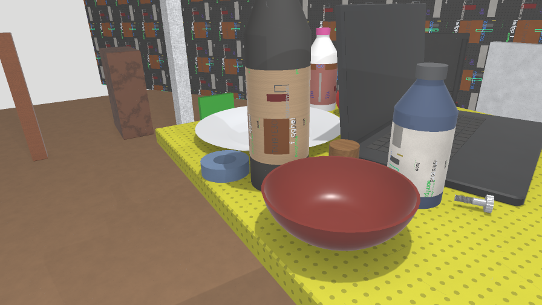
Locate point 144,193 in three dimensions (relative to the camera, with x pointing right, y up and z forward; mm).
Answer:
(-753, -244, 2044)

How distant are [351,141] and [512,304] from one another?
0.25 metres

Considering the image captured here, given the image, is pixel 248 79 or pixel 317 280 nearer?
pixel 317 280

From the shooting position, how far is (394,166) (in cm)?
38.5

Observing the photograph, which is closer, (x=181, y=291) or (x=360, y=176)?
(x=360, y=176)

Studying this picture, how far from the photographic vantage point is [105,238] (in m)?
1.65

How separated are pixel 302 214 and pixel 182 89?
2.21 m

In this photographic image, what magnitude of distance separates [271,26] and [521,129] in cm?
49.2

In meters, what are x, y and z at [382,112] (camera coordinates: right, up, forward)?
(0.191, 0.069, 0.585)

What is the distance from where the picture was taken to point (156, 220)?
1775mm

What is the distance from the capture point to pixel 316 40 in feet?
2.34

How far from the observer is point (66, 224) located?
1.76 m

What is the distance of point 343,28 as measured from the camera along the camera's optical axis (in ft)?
1.49

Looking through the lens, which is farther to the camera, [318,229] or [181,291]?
[181,291]

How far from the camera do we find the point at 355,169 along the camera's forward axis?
1.308 ft

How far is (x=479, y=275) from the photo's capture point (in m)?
0.29

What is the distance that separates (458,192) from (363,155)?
131 millimetres
